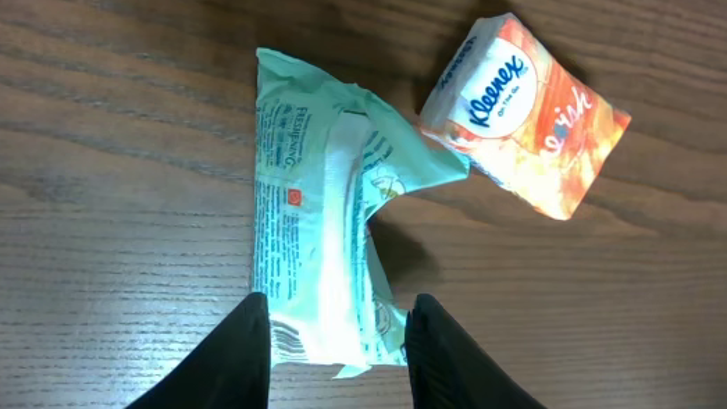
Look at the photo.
Putting the green wipes pack at column 310, row 228 and the orange Kleenex tissue pack at column 527, row 117 in a lunchbox without changing their sideways order in the image, on which side does the orange Kleenex tissue pack at column 527, row 117 end up: left or right?
right
Should the operator aim the camera further left or right to frame the orange Kleenex tissue pack at column 527, row 117 in the middle?
right
Sweeping your gaze up the frame from its lower edge, which would you notice first, the green wipes pack at column 310, row 228 or the orange Kleenex tissue pack at column 527, row 117?
the green wipes pack
